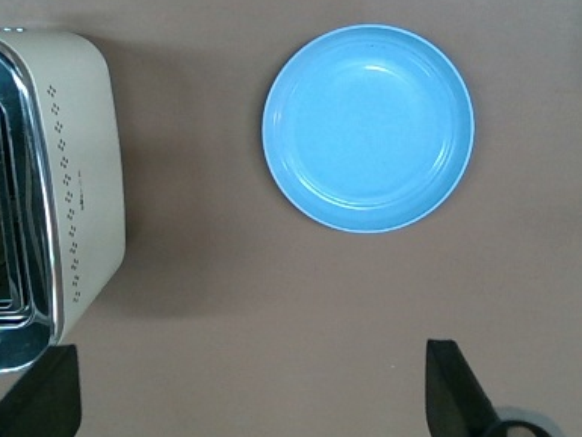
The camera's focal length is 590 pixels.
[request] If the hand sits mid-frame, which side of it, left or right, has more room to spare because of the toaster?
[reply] right
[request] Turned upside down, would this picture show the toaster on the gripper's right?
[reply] yes
